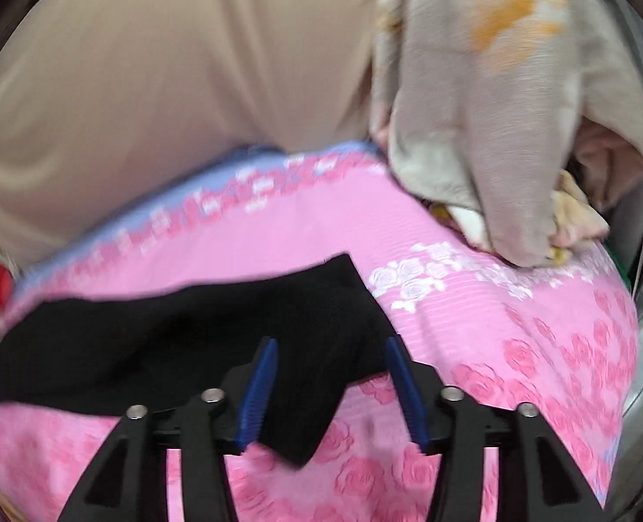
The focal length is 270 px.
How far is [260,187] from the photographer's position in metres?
0.508

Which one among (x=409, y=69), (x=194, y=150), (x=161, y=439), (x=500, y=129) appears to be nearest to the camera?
(x=161, y=439)

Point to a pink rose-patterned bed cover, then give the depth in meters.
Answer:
(483,314), 0.231 meters

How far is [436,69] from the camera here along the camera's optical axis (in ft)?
0.906

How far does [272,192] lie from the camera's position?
48.4 centimetres

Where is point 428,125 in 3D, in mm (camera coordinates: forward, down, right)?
(336, -202, 154)

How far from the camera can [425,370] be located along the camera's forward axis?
87mm

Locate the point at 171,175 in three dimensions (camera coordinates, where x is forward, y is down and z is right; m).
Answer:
(0.489, -0.186, -0.321)

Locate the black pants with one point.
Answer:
(178, 345)

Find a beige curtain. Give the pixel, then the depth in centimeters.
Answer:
(156, 92), 34.1 centimeters

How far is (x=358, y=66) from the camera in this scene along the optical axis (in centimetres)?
42.3

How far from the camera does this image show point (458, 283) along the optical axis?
265mm

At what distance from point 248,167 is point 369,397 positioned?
1.803 feet

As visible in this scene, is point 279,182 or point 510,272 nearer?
point 510,272

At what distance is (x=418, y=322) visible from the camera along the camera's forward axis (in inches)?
9.50

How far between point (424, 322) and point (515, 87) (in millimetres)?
290

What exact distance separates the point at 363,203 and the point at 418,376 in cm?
34.5

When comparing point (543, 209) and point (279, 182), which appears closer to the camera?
point (543, 209)

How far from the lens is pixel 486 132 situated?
258mm

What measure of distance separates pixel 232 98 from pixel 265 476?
56.7 centimetres
